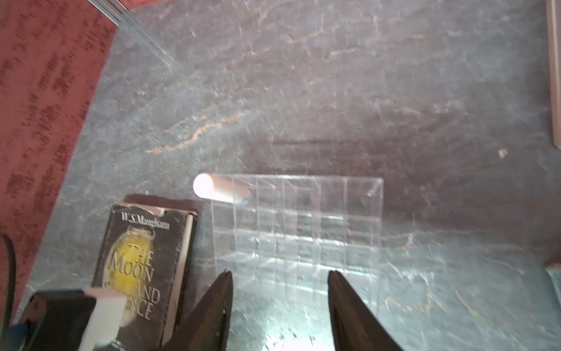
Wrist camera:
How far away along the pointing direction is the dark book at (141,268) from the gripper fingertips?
I'd say 11.0 cm.
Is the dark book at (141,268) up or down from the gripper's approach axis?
Move the gripper down.
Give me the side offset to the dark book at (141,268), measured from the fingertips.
17.5 cm left, roughly.
